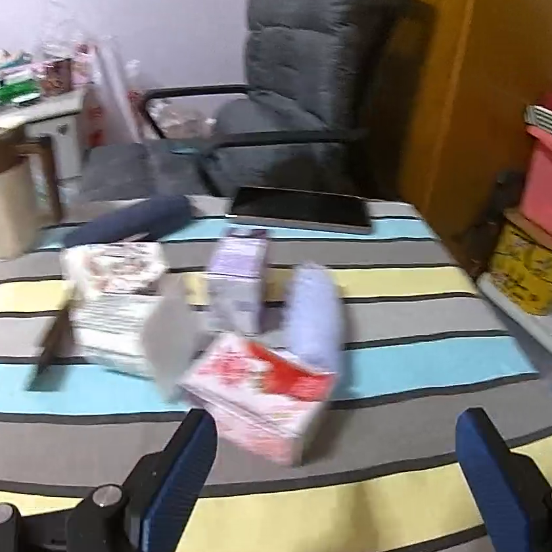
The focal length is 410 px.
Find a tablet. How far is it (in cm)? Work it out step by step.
Position in the image: (304, 211)
Edge pixels: (231, 203), (369, 214)
Span in the image = sqrt((369 - 231)**2 + (214 - 203)**2) = 138 px
True span ~ 15.7 cm
Distance = focal length * true span / span in the image = 410 * 15.7 / 138 = 46.6 cm
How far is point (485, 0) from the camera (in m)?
0.498
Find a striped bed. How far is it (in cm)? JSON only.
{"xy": [275, 520], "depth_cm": 18.6}
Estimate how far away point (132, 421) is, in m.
0.216
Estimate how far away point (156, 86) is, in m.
0.965
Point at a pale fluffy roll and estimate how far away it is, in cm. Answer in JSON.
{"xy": [317, 319], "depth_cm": 26.8}
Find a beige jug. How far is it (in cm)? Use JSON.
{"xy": [5, 204], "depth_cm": 28.2}
